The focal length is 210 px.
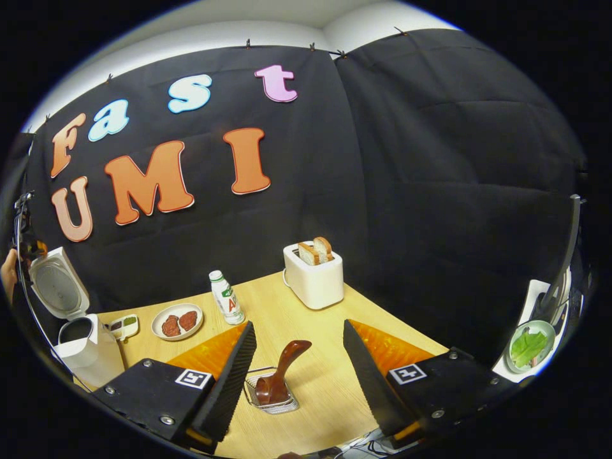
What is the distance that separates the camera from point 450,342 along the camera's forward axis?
0.65 metres

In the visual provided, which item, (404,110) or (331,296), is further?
(404,110)

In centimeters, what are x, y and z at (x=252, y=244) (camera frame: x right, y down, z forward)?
(-23.4, 7.4, 86.9)

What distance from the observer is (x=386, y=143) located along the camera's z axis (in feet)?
2.72

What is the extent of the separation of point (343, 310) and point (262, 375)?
31.3 centimetres

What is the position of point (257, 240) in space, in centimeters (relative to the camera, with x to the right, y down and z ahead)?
(-21.2, 5.2, 87.4)

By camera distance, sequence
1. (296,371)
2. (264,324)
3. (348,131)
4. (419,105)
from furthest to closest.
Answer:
(348,131)
(419,105)
(264,324)
(296,371)

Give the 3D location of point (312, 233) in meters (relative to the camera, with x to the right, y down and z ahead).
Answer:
(0.032, 0.022, 0.975)

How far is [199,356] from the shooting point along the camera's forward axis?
0.08m

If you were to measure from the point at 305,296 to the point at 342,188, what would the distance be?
63.7cm

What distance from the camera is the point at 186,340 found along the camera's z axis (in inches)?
18.04

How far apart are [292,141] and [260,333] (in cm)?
84.2

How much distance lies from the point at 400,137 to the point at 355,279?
0.87 metres

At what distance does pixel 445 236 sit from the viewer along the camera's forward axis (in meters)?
0.69

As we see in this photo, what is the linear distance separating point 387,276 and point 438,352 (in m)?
0.67

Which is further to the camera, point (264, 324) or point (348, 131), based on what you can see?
point (348, 131)

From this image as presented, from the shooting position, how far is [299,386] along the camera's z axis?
304mm

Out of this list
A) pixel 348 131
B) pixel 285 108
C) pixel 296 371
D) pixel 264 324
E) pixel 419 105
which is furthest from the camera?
pixel 348 131

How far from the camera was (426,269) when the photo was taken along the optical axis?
0.77m

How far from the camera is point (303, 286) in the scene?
22.11 inches

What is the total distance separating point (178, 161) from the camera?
65.2 centimetres

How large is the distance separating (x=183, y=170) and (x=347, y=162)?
756 millimetres

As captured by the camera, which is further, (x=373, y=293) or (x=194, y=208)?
(x=373, y=293)
